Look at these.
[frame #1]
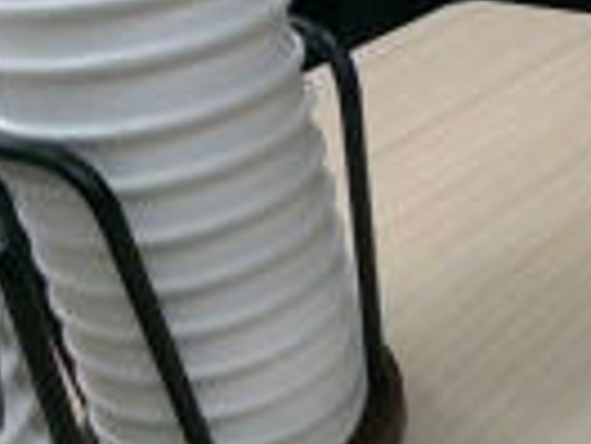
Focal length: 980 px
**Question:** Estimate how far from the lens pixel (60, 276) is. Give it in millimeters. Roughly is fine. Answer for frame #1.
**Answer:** 261 mm

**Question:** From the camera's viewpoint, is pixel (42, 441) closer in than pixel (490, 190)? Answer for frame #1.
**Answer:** Yes

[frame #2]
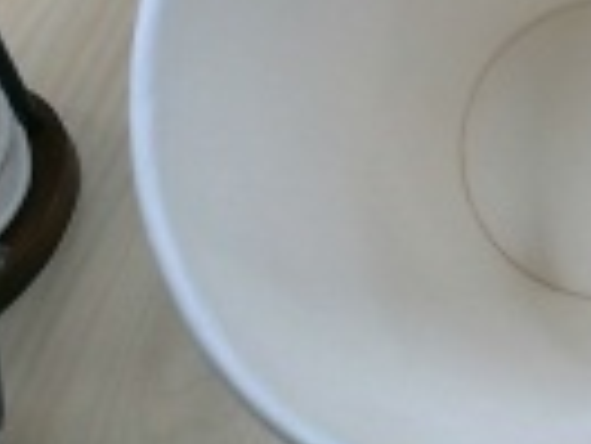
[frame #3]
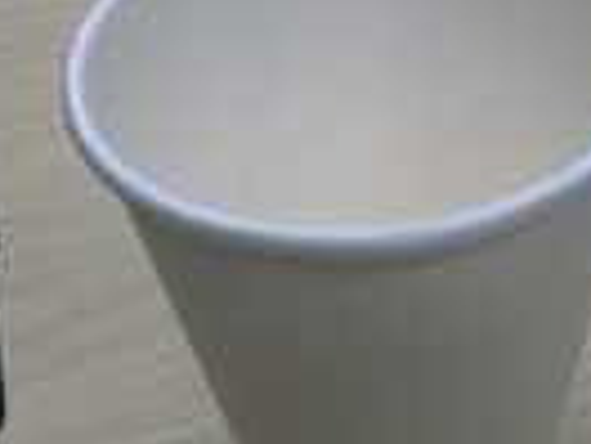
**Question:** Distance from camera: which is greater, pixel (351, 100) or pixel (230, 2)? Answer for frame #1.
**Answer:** Pixel (351, 100)

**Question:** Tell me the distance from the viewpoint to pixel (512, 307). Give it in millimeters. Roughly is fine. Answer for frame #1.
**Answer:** 355 mm

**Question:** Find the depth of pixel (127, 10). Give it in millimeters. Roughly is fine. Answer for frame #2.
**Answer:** 355 mm

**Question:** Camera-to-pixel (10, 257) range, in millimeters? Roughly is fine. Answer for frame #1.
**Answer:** 214 mm

